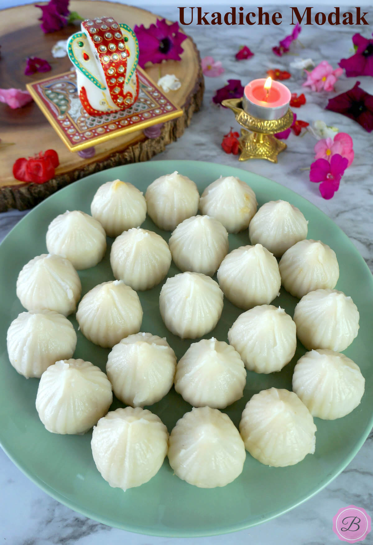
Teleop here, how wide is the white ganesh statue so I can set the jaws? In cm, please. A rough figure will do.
Maybe 4 centimetres.
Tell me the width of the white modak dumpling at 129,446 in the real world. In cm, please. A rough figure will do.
Close to 4 centimetres.
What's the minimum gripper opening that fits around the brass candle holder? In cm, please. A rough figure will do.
Somewhere near 6 centimetres.
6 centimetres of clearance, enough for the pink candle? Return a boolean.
True
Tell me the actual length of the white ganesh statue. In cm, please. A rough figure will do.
Maybe 7 centimetres.
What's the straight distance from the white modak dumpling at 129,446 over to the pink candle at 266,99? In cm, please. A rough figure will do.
Straight line: 29 centimetres.
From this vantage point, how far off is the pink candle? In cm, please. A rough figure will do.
The depth is 54 centimetres.
